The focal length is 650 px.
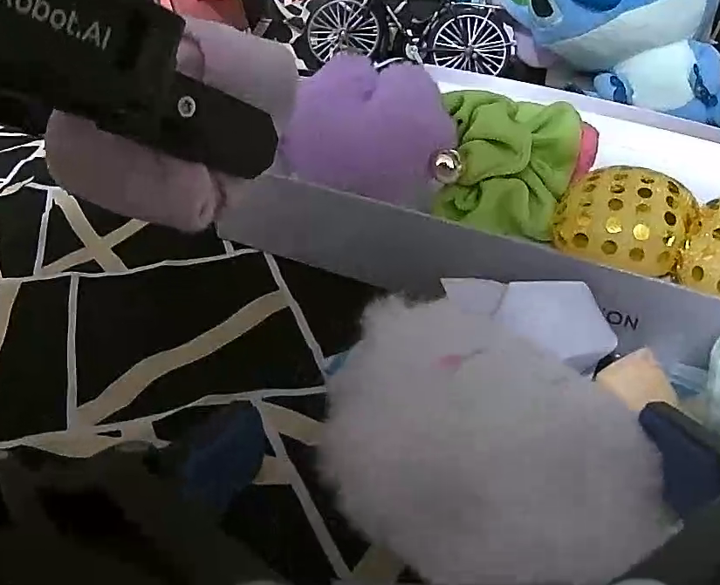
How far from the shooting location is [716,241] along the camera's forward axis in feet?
0.722

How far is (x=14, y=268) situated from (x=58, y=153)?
4.22 inches

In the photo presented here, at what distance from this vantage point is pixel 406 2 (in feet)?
1.731

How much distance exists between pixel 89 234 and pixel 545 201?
0.199 meters

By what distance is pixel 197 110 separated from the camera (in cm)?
13.3

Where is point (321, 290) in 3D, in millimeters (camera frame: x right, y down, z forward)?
(-14, -1, 242)

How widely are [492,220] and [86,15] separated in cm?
20.1

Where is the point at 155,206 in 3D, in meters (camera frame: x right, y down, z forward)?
(-0.054, -0.022, 0.163)

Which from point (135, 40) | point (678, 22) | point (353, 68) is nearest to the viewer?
point (135, 40)

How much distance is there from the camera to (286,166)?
278 mm

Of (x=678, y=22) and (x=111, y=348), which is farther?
(x=678, y=22)

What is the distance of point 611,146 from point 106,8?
1.157ft

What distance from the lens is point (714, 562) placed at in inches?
2.49

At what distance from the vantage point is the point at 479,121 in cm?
26.8

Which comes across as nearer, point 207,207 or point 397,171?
point 207,207

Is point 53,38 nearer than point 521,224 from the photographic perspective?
Yes

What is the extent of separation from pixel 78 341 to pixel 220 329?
5.0cm

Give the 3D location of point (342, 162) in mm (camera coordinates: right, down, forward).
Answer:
(-8, -54, 267)

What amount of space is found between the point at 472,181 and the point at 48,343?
0.579 feet

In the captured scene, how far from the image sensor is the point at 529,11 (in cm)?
48.9

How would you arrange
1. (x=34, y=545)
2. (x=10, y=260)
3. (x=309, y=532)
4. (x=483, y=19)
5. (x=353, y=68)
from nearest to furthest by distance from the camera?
(x=34, y=545)
(x=309, y=532)
(x=10, y=260)
(x=353, y=68)
(x=483, y=19)

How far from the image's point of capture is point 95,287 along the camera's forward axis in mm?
235

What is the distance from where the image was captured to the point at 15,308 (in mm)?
219
